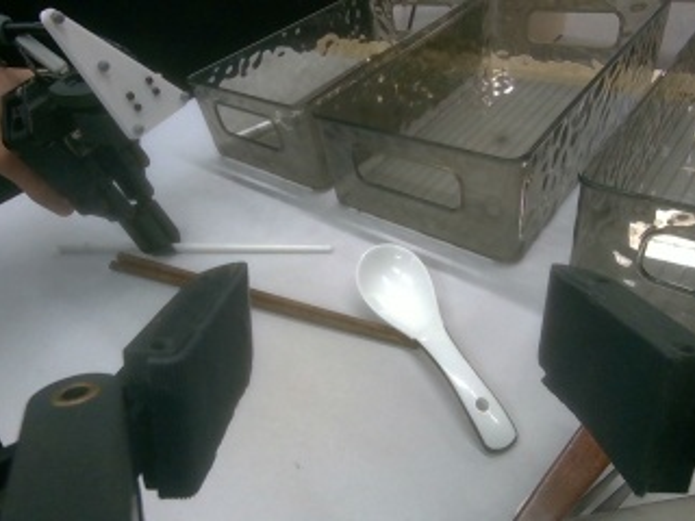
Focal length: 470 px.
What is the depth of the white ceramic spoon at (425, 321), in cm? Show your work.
Real size: about 13.2 cm
Endpoints: (368, 250), (516, 435)
Size in pixels = sqrt((516 - 368)^2 + (435 - 250)^2) = 237 px
Depth = focal length * real size / size in pixels = 470 * 13.2 / 237 = 26.2 cm
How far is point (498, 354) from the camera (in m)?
0.248
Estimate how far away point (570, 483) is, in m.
0.171
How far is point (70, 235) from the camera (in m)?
0.413
